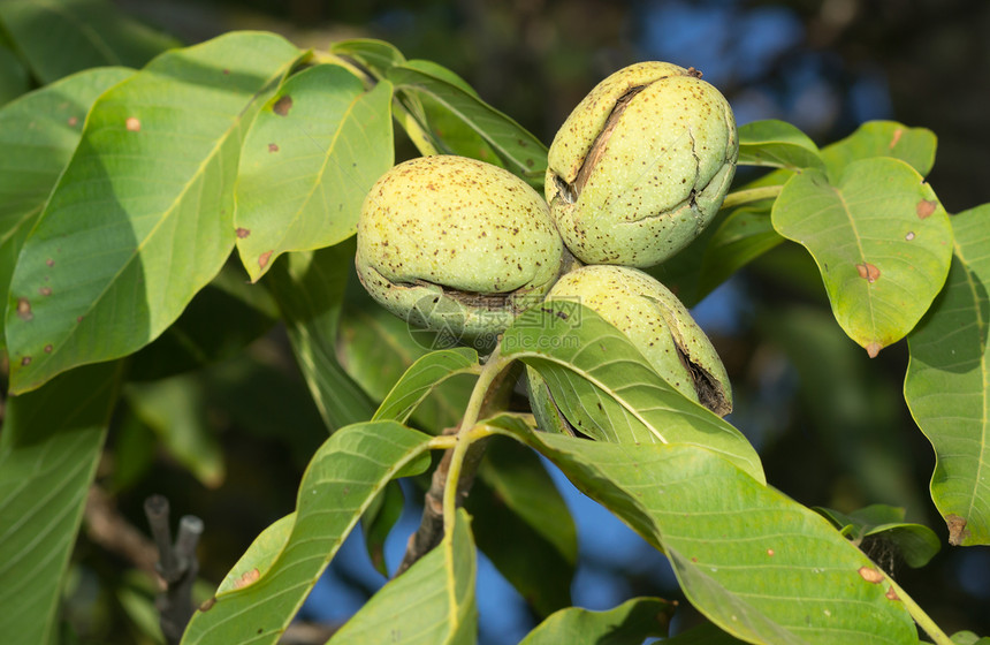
1. Check whether the brown twig at column 464, row 483 lies at a greater depth than the green leaf at column 615, row 384.
Yes.
2. camera to the cluster of walnuts distance pls
Use cm. Digits only.
32.2
3. What distance separates the green stem at column 469, row 434 from the camera? Use cm. Digits only.
29.8
4. closer one? pixel column 899, row 144 / pixel column 345, row 88
pixel column 345, row 88
5. What's the distance from my viewpoint to the green walnut at column 457, row 245? Use cm. Digits only.
30.5
